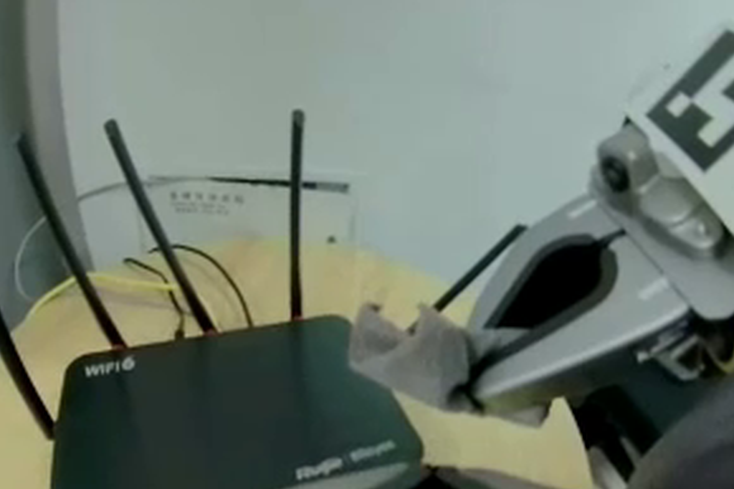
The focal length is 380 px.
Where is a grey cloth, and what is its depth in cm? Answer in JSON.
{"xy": [429, 361], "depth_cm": 15.2}
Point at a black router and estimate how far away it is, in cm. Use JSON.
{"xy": [213, 419], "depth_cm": 23.5}
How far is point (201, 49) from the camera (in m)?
0.37
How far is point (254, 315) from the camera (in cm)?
39.1
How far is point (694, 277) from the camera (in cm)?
12.3
